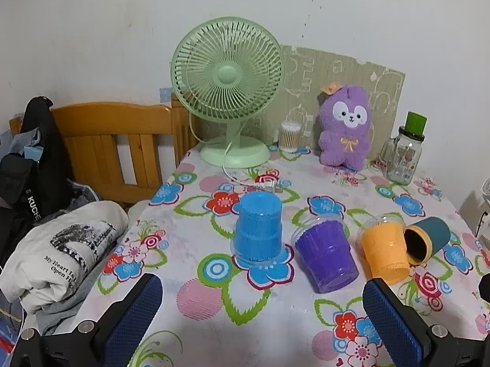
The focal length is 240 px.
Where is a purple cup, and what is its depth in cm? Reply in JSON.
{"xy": [322, 245], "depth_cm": 27.7}
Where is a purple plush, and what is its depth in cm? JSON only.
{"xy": [344, 112], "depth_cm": 53.5}
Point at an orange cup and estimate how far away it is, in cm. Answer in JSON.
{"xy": [381, 240], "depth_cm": 29.3}
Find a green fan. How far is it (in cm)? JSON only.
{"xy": [229, 64], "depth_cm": 37.1}
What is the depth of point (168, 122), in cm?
61.6
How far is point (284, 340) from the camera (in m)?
0.232
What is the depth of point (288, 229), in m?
0.382
